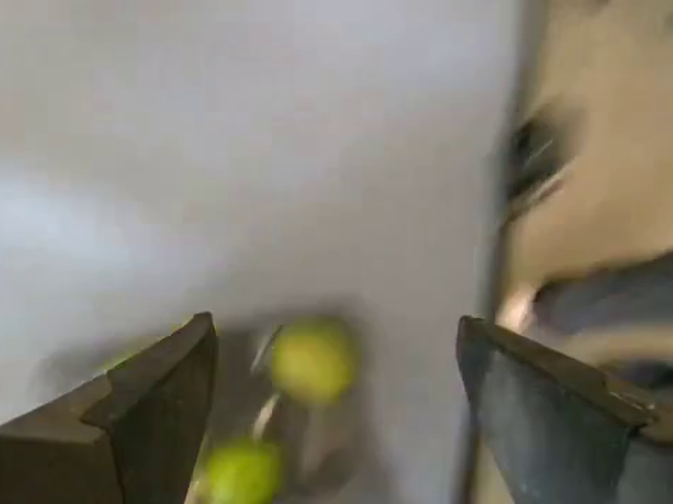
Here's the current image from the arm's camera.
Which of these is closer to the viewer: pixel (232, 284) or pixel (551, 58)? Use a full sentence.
In the depth comparison of pixel (232, 284) and pixel (551, 58), the closer one is pixel (232, 284).
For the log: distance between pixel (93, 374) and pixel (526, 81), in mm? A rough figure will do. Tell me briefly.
The straight-line distance between pixel (93, 374) and pixel (526, 81) is 415 mm.
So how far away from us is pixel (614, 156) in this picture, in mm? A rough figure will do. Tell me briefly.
By my estimate, pixel (614, 156) is 410 mm from the camera.
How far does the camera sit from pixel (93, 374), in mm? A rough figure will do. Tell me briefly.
Pixel (93, 374) has a depth from the camera of 294 mm.
